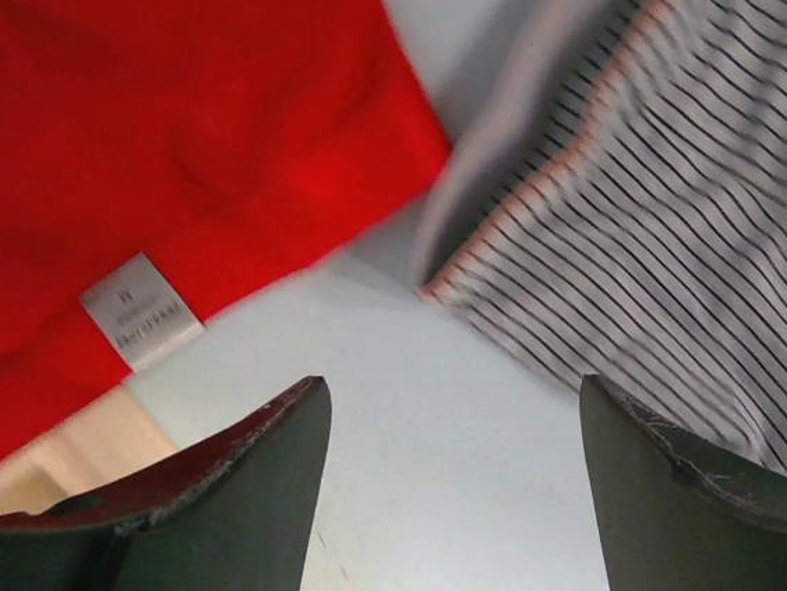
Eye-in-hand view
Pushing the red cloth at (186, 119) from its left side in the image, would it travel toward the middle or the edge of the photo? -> the middle
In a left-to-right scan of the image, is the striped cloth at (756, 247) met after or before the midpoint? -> after
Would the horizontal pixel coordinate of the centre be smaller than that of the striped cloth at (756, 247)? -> yes
